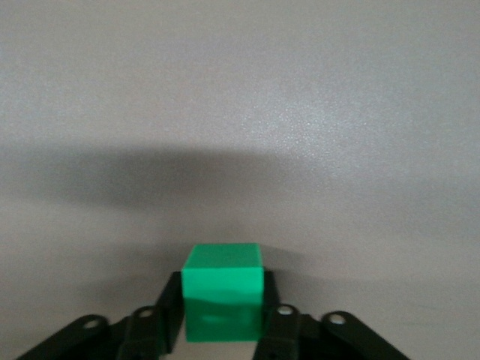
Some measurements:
I need the width of the green cube.
Answer:
Around 3.6 centimeters.
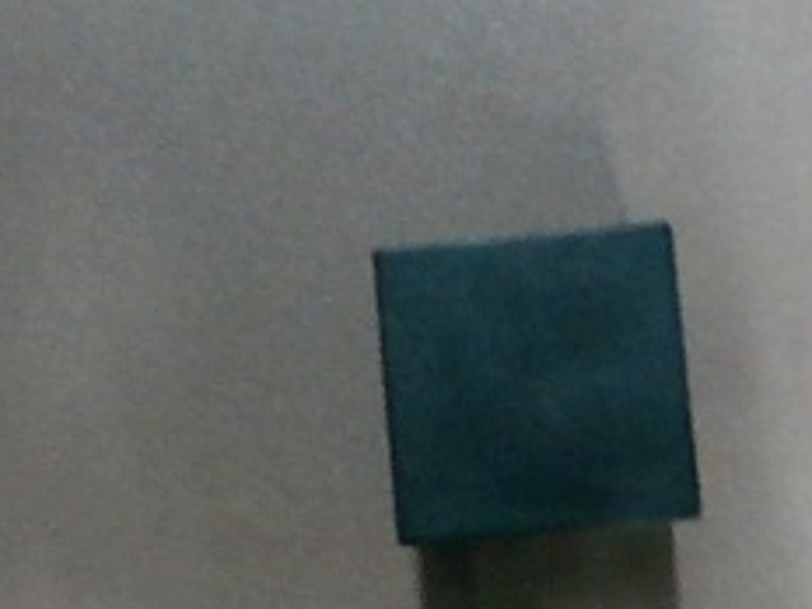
I need the width of the black cube.
Answer:
Around 3.3 centimeters.
